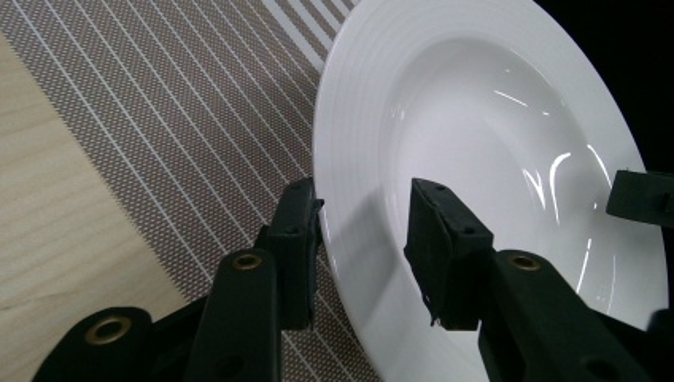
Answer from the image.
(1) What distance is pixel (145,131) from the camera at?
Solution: Around 0.173 meters.
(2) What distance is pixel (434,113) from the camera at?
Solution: Around 0.165 meters.
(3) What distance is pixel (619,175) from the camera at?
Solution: Around 0.167 meters.
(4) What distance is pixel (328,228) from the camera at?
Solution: Around 0.095 meters.
